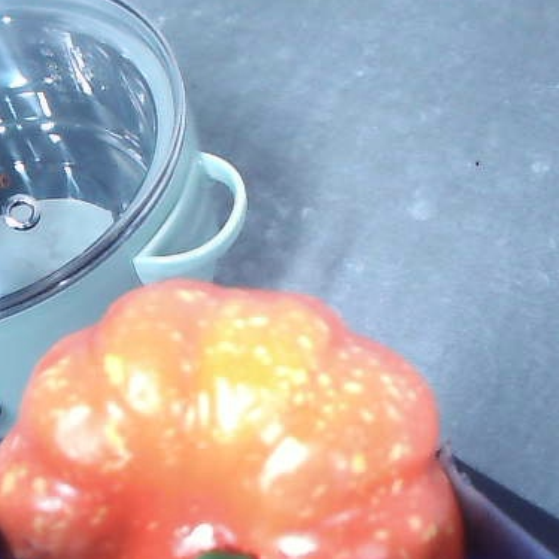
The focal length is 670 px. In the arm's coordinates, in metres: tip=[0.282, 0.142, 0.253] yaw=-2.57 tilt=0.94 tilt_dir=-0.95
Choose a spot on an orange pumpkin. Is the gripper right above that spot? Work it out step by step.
Orange pumpkin: at (221, 476)
Spot straight below the gripper: (224, 469)
Error right in the image ≈ 0.002 m
Error up in the image ≈ -0.018 m
Image right, in the arm's axes = (cos(yaw), sin(yaw)) = (cos(-2.57), sin(-2.57)) = (-0.841, -0.541)
Image up, in the arm's axes = (-sin(yaw), cos(yaw)) = (0.541, -0.841)
Move = error right × image right + error up × image up = 0.002 × (-0.841, -0.541) + (-0.018) × (0.541, -0.841) = (-0.011, 0.014) m
Goal = tip + move = (0.282, 0.142) + (-0.011, 0.014) = (0.271, 0.156) m
Length of the move = √((-0.011)² + 0.014²) = 0.018 m
Lined up (within 0.02 m)? 0.018 < 0.02, so yes
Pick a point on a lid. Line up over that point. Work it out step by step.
Lid: at (36, 163)
Spot straight below the gripper: (224, 469)
Error right in the image ≈ -0.140 m
Error up in the image ≈ 0.297 m
Image right, in the arm's axes = (cos(yaw), sin(yaw)) = (cos(-2.57), sin(-2.57)) = (-0.841, -0.541)
Image up, in the arm's axes = (-sin(yaw), cos(yaw)) = (0.541, -0.841)
Move = error right × image right + error up × image up = -0.140 × (-0.841, -0.541) + 0.297 × (0.541, -0.841) = (0.278, -0.174) m
Goal = tip + move = (0.282, 0.142) + (0.278, -0.174) = (0.560, -0.032) m
Length of the move = √(0.278² + (-0.174)²) = 0.328 m
Lined up to begin with (within 0.02 m)? 0.328 ≥ 0.02, so no
